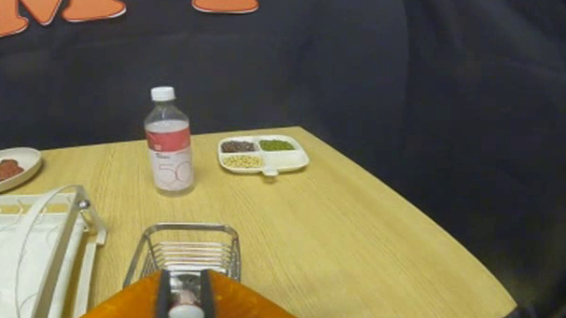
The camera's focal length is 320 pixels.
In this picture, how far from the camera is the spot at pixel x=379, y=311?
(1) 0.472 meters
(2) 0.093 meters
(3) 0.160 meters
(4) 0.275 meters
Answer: (4) 0.275 meters
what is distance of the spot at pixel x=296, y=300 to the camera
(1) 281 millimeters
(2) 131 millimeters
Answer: (1) 281 millimeters
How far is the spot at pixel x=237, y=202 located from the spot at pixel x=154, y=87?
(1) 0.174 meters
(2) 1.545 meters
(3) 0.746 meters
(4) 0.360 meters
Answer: (4) 0.360 meters
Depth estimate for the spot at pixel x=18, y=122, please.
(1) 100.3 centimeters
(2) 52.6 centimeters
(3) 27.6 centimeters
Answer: (2) 52.6 centimeters
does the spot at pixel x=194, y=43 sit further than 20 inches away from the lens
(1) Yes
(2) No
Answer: (1) Yes
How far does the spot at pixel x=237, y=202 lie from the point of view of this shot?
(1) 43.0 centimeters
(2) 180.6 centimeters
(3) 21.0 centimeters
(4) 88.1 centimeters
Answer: (1) 43.0 centimeters
